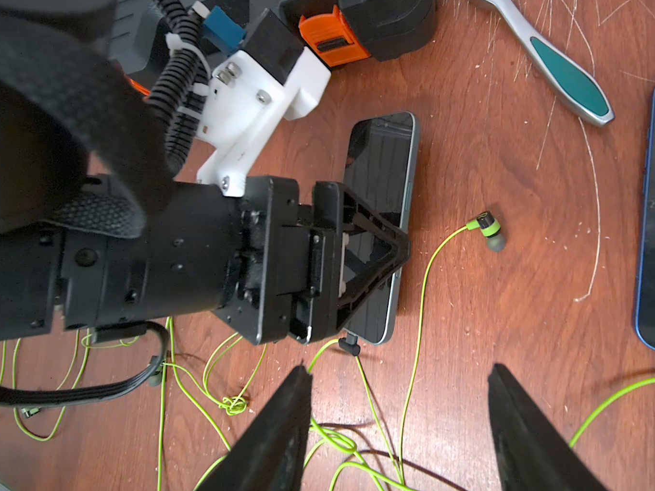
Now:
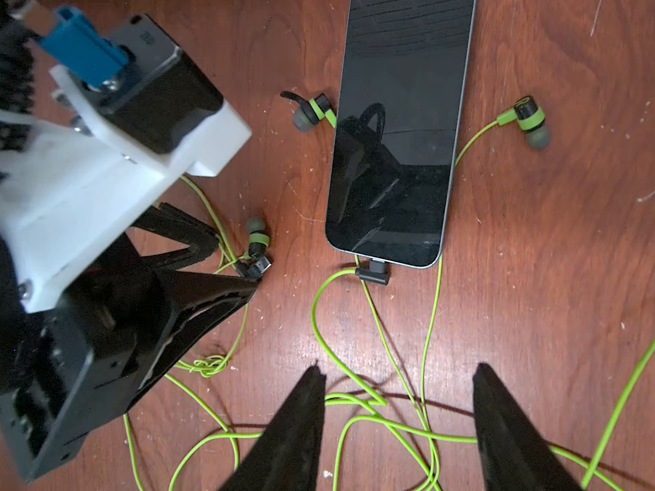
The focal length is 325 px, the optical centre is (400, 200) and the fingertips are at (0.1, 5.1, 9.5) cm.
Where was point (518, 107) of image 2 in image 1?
[479, 219]
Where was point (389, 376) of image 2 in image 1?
[374, 432]
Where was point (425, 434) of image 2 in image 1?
[400, 486]
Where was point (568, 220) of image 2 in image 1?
[521, 311]
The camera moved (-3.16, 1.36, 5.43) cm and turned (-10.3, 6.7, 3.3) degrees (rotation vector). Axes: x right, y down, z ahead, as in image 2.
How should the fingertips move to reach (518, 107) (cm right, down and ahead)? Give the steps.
Match in image 1: (479, 219)
Lens distortion: small
Corrected for the turn = (479, 219) rotated by (10.3, -6.7, -3.3) degrees = (439, 157)
Parallax in x = 439 − 518 = -79 px
Pixels from centre = 439 − 400 = 39 px
Depth = (focal length × move right − pixels from centre × move ahead) / parallax = (325 × (-3.16) − 39 × 5.43) / (-79) = (-1027 − 211.77) / (-79) = -1238.77 / (-79) = 15.7 cm
Right of the camera ≈ 5.7 cm
Down from the camera ≈ -4.2 cm
Offset = (right, down, depth) − fingertips = (5.7, -4.2, 15.7) − (0.1, 5.1, 9.5) = (5.6, -9.3, 6.2) cm
Between the fingers? no
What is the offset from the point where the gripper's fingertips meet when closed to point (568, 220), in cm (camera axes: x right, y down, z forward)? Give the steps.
Match in image 1: (521, 311)
Lens distortion: small
Corrected for the turn = (521, 311) rotated by (10.3, -6.7, -3.3) degrees = (479, 241)
Parallax in x = 479 − 568 = -89 px
Pixels from centre = 479 − 400 = 79 px
Depth = (focal length × move right − pixels from centre × move ahead) / parallax = (325 × (-3.16) − 79 × 5.43) / (-89) = (-1027 − 428.97) / (-89) = -1455.97 / (-89) = 16.4 cm
Right of the camera = (x − centre x) × depth / focal length = (568 − 400) × 16.4 / 325 = 8.5 cm
Down from the camera = (y − centre y) × depth / focal length = (220 − 200) × 16.4 / 325 = 1.0 cm
Offset = (right, down, depth) − fingertips = (8.5, 1.0, 16.4) − (0.1, 5.1, 9.5) = (8.4, -4.1, 6.9) cm
Between the fingers? no
